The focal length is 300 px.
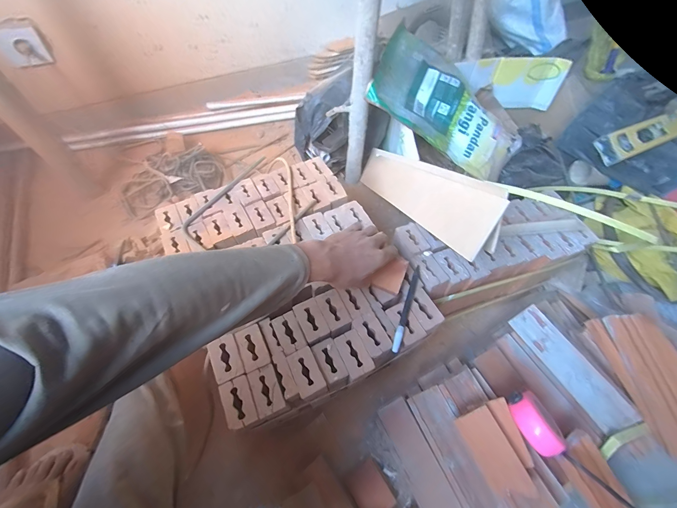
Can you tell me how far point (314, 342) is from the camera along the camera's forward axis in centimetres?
45.0

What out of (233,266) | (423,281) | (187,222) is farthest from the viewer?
(187,222)

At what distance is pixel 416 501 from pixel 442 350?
0.268 m

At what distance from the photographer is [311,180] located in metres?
0.611

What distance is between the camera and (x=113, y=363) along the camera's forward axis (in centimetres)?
21.7

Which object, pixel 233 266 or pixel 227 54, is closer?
pixel 233 266

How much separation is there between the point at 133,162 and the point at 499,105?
1.189 metres

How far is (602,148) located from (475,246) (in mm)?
457

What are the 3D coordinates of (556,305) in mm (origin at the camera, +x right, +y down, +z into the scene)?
(505, 120, 702)

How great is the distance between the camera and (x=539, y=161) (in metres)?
0.802

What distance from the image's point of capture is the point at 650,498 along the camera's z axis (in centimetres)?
50.8

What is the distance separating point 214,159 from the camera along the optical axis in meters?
0.944

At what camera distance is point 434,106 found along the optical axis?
77.8 centimetres

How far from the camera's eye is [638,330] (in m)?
0.567

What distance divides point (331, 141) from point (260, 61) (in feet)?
1.709

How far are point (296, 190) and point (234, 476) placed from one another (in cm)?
53.6

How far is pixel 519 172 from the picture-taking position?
0.815 m

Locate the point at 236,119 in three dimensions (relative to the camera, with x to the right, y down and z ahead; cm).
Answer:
(-36.4, -47.9, 107.6)

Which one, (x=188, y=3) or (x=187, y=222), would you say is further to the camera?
(x=188, y=3)

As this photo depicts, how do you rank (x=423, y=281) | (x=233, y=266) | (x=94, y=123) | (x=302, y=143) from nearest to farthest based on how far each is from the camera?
(x=233, y=266) → (x=423, y=281) → (x=302, y=143) → (x=94, y=123)

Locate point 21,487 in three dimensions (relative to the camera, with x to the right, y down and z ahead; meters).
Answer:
(-0.520, 0.383, 0.496)

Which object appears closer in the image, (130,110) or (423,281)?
(423,281)

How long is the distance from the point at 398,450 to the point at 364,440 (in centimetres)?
6.4
